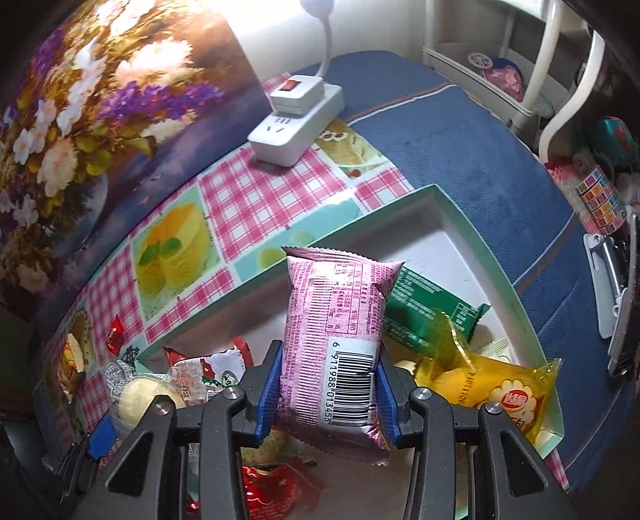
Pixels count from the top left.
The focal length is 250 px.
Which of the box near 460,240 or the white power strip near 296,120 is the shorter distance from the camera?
The box
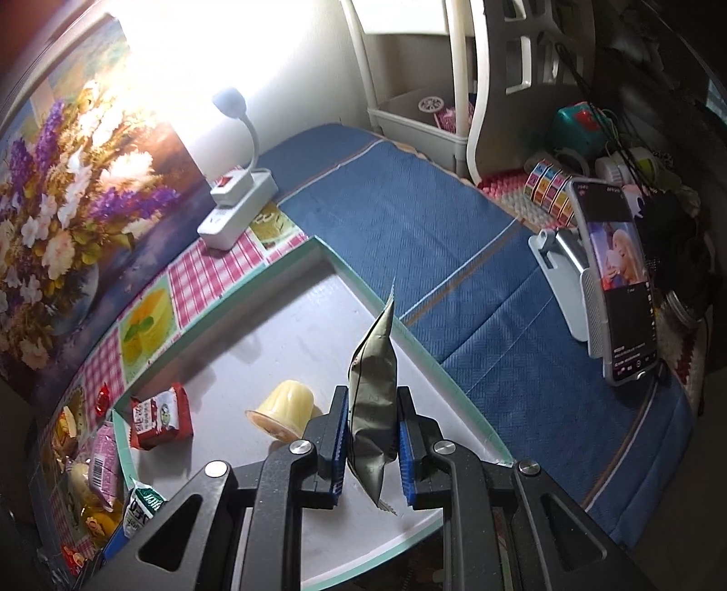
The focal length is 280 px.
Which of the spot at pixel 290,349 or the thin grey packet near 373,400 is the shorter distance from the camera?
The thin grey packet near 373,400
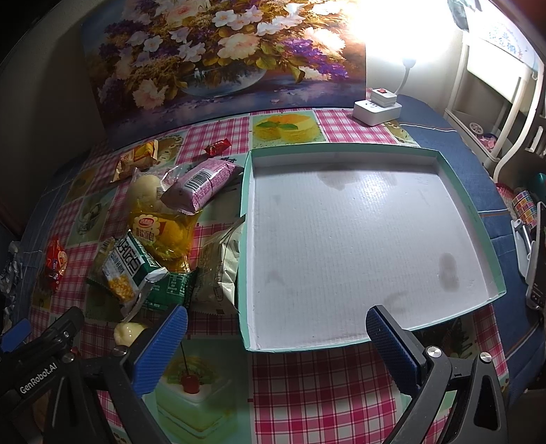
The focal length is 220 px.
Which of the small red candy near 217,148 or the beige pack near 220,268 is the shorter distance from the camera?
The beige pack
